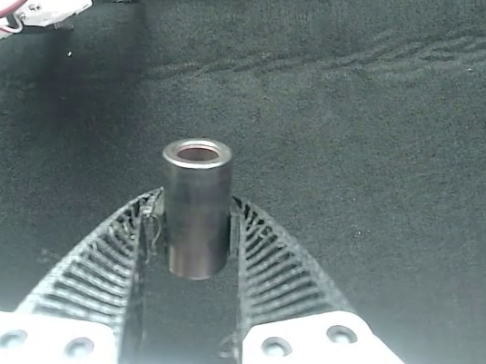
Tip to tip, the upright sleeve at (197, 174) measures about 4.1 centimetres.
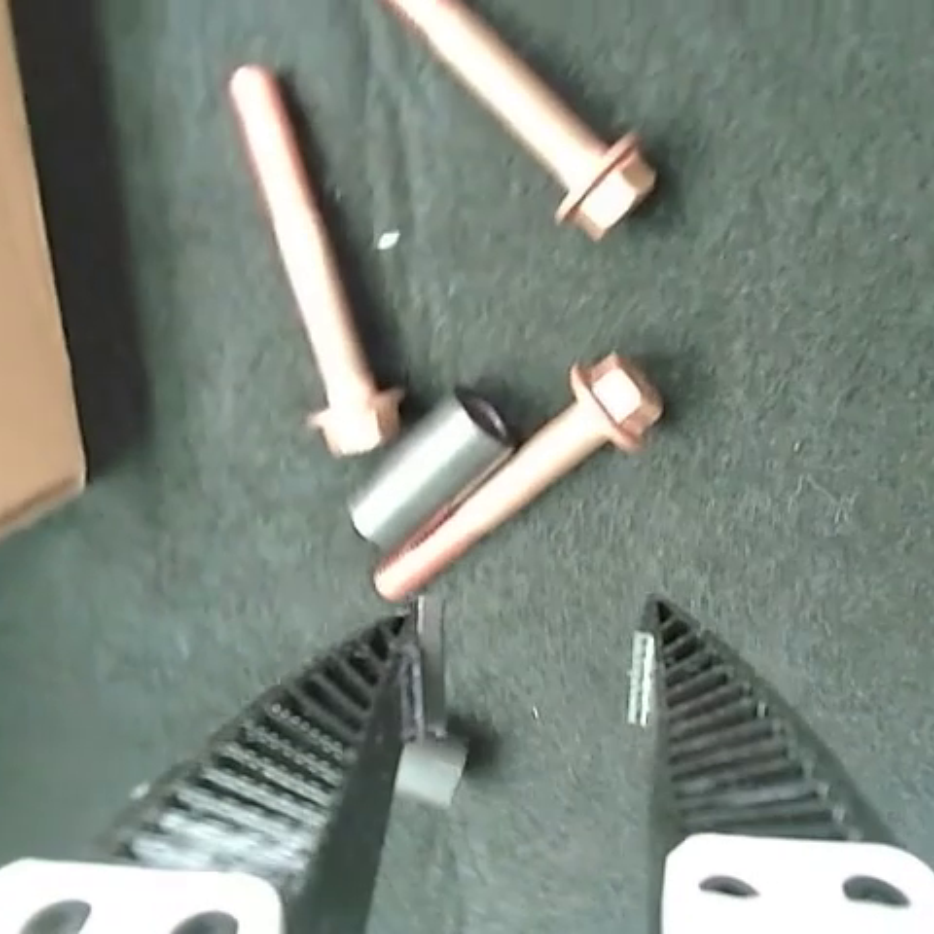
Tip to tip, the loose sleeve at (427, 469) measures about 3.7 centimetres.
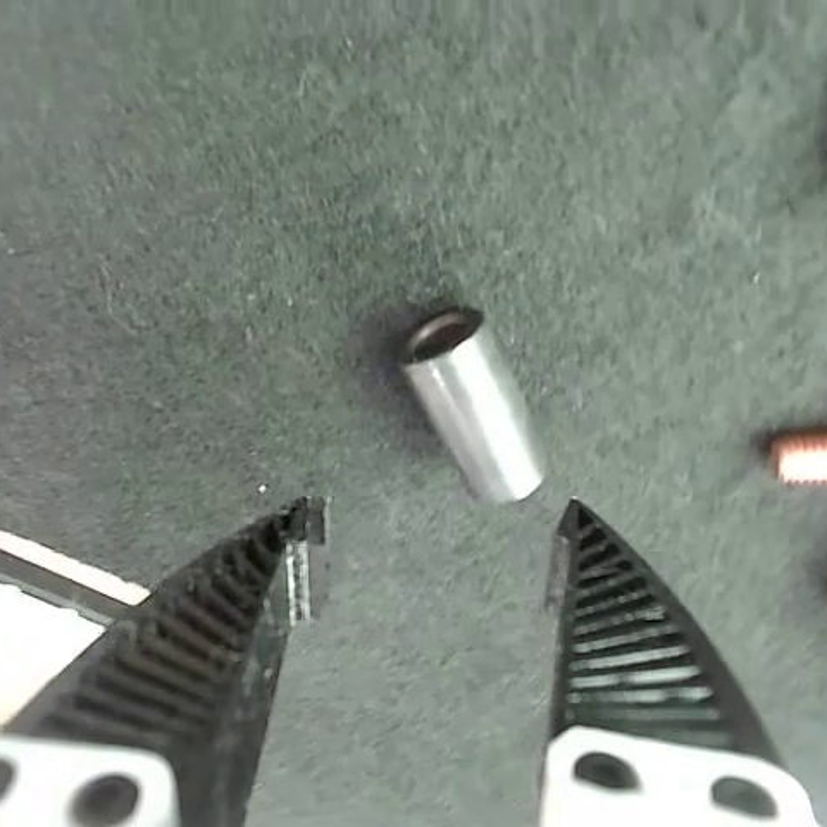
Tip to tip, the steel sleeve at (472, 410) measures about 4.3 centimetres.
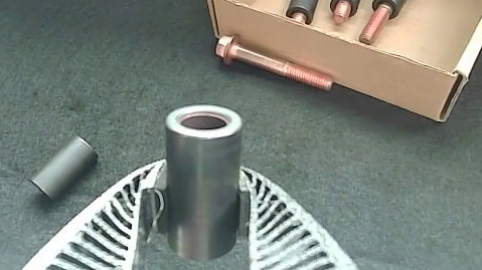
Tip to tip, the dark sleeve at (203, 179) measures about 3.9 centimetres.
